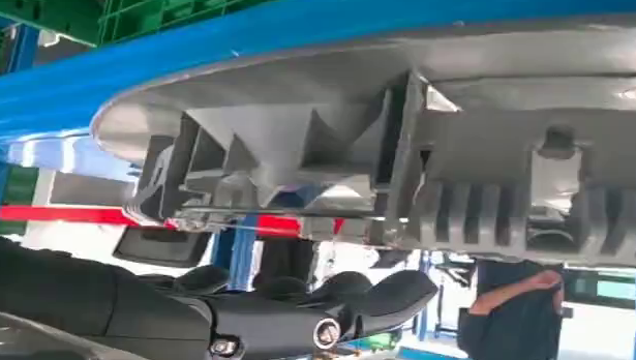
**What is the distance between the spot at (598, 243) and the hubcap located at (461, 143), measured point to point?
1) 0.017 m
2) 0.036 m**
2

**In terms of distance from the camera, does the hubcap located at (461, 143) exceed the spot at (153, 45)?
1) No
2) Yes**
1

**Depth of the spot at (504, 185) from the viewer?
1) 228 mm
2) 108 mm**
2

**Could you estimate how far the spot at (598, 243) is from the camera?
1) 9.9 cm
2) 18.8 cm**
1

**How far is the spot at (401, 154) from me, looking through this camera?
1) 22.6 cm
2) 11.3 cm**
2

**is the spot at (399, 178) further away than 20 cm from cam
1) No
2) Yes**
1

